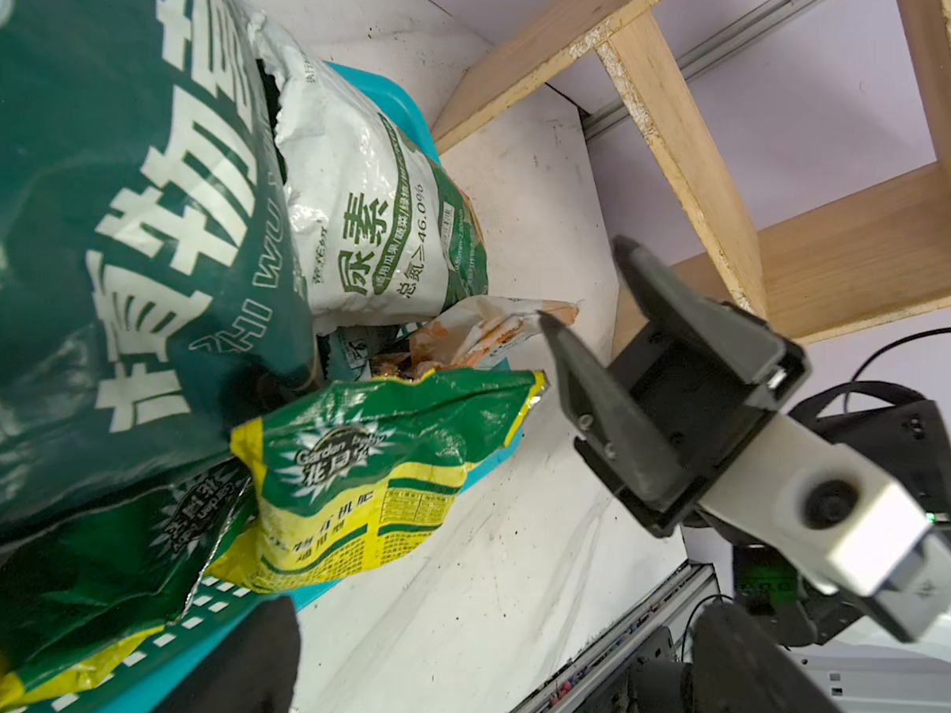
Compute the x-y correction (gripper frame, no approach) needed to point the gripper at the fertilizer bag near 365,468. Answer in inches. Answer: left by 1.8 and down by 1.0
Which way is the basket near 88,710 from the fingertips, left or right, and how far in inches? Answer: left by 5.3
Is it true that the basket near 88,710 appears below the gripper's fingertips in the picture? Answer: yes
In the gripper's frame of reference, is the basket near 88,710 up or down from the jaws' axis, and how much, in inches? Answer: down by 3.6
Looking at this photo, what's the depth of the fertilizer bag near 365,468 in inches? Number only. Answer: 6.7
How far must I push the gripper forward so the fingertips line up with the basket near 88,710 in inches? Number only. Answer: 1.5
